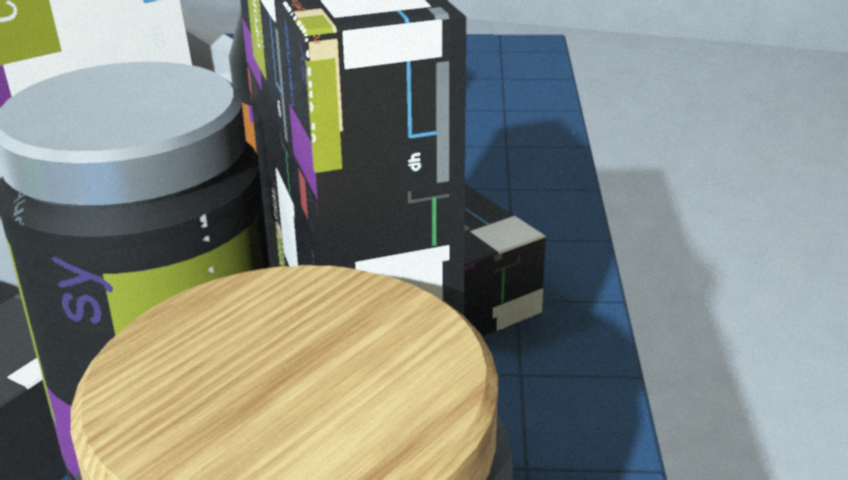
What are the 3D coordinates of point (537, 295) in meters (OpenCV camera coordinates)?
(0.047, 0.023, 0.420)

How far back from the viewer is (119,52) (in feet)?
1.496

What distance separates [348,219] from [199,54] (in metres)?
0.330

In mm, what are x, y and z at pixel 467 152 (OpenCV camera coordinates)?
(24, -49, 563)

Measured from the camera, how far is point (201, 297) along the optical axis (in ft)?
0.627

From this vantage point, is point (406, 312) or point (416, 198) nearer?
point (406, 312)

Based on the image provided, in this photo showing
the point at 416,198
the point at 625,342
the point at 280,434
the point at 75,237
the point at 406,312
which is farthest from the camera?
the point at 625,342

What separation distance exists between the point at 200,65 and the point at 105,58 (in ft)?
0.234

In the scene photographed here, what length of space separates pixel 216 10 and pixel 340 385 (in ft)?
9.865

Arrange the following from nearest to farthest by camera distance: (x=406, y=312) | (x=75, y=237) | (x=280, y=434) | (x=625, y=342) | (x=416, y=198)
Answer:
(x=280, y=434)
(x=406, y=312)
(x=416, y=198)
(x=75, y=237)
(x=625, y=342)

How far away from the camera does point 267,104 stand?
0.254 meters

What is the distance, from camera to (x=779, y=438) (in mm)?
1371

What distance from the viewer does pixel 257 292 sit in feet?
0.631

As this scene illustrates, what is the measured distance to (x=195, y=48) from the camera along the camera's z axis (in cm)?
51.7

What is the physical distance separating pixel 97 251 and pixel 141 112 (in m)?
0.037

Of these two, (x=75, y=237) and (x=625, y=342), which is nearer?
(x=75, y=237)

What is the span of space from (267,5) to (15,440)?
179mm

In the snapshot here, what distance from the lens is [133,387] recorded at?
0.551 ft

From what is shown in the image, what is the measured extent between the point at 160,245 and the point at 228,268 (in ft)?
0.071

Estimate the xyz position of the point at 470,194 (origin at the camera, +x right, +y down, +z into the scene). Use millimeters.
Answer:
(20, -20, 437)

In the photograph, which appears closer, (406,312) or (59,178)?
(406,312)

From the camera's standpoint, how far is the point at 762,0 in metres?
2.653

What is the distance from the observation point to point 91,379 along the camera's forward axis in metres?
0.170
